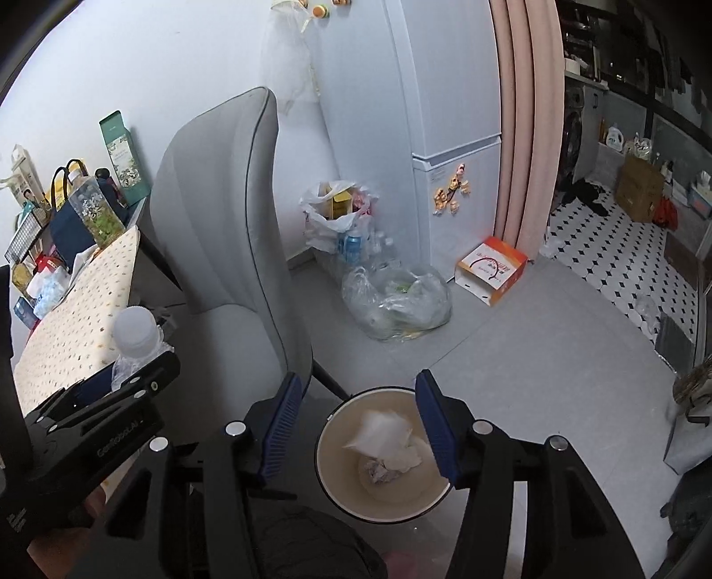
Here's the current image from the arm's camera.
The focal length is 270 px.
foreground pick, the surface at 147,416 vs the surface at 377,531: surface at 147,416
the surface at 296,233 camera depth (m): 1.244
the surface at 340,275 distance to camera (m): 1.102
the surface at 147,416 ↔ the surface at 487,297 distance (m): 1.115
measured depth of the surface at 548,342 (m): 0.852
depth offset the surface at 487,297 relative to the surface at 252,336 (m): 0.435
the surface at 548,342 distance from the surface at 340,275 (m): 0.875
